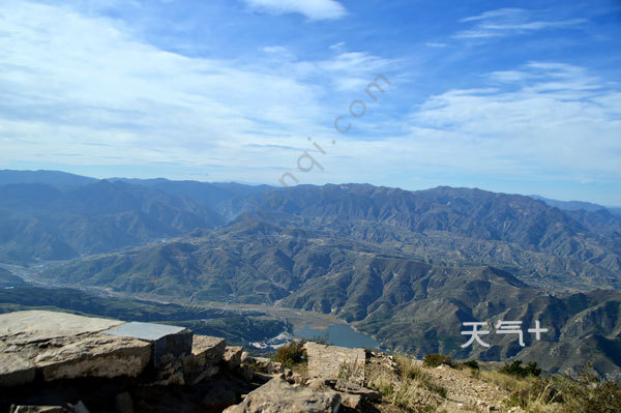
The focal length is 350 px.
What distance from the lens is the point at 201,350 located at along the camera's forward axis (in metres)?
8.11

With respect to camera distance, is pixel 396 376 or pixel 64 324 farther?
pixel 396 376

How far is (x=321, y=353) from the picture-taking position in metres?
13.4

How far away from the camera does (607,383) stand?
8422 millimetres

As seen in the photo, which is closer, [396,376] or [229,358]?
[229,358]

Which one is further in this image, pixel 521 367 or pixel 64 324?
pixel 521 367

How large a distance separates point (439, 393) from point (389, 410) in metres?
3.25

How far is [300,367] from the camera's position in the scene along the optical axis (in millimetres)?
11805

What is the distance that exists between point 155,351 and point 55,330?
82.8 inches

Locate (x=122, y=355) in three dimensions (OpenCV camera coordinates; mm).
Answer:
(-3480, 2761, 6438)

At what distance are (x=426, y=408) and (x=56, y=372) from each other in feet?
24.4

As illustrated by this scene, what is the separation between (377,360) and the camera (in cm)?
1277

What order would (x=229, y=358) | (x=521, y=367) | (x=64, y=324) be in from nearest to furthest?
1. (x=64, y=324)
2. (x=229, y=358)
3. (x=521, y=367)

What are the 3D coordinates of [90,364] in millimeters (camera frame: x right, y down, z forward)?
(-3911, 2816, 6180)

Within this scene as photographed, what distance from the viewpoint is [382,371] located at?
11164mm

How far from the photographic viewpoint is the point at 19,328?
274 inches

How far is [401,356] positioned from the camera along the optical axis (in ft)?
44.3

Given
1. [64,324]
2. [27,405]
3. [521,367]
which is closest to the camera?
[27,405]

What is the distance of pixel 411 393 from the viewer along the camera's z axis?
834 centimetres

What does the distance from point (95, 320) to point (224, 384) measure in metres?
3.34

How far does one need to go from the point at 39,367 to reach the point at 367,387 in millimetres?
7044

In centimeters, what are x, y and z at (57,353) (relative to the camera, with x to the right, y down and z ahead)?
(-443, 257, 609)

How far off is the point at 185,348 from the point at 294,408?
3.09 m
